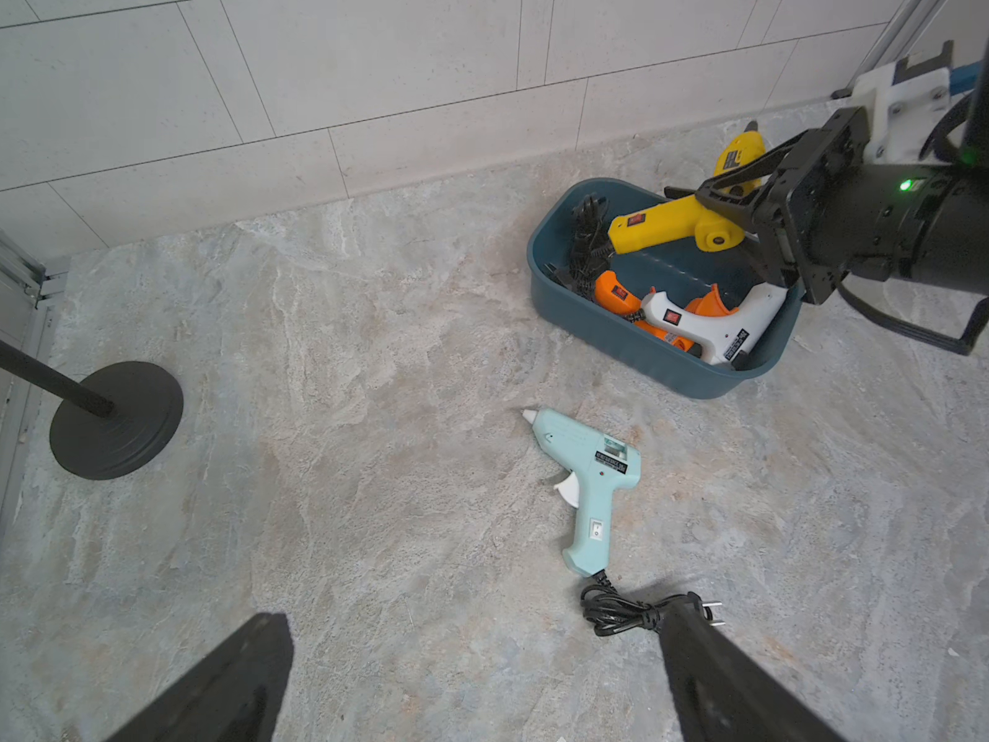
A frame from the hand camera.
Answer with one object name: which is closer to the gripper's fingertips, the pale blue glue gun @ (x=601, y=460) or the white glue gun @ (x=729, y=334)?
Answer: the pale blue glue gun
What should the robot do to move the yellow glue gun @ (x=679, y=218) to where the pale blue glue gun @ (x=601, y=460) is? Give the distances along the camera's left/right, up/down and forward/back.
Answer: 7.1 centimetres left, then 19.5 centimetres down, then 1.0 centimetres back
